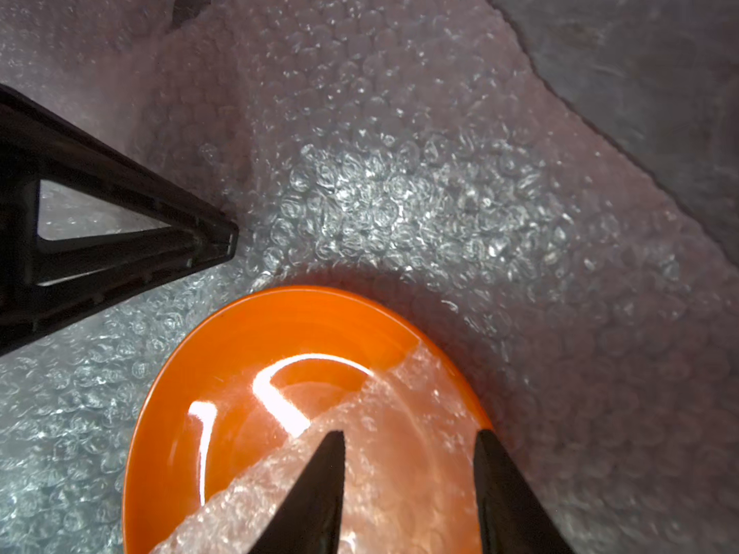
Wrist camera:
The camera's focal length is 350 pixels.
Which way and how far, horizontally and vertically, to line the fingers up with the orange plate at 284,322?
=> Left by 4.8 cm, then up by 0.6 cm
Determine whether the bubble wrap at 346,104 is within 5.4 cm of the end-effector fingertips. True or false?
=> False
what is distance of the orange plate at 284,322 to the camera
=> 13.6 cm
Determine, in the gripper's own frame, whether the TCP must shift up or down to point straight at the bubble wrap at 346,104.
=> Up
